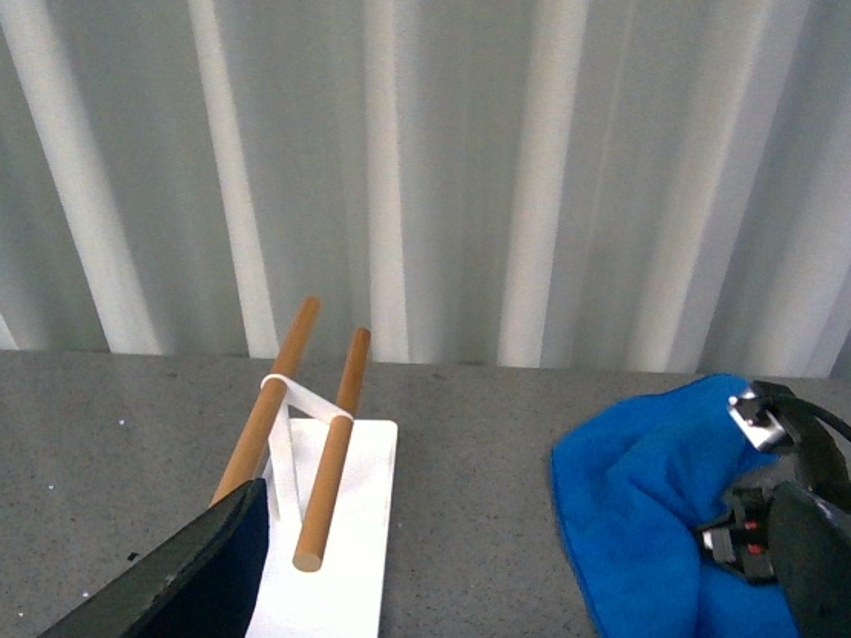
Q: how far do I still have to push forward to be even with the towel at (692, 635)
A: Approx. 17.0 cm
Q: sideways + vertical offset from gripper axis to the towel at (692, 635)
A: Right by 13.8 cm, down by 25.9 cm
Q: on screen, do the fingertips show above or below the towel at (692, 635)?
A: Above
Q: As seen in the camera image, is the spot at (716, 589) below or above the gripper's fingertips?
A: Below
